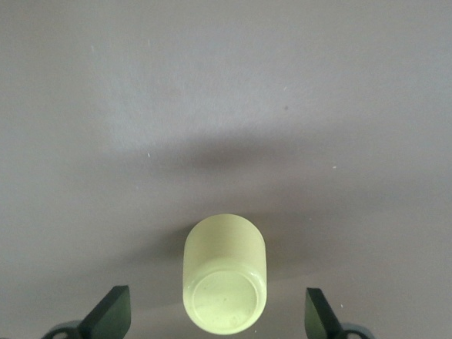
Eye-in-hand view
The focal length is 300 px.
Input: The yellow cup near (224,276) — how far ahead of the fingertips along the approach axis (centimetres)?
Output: 3
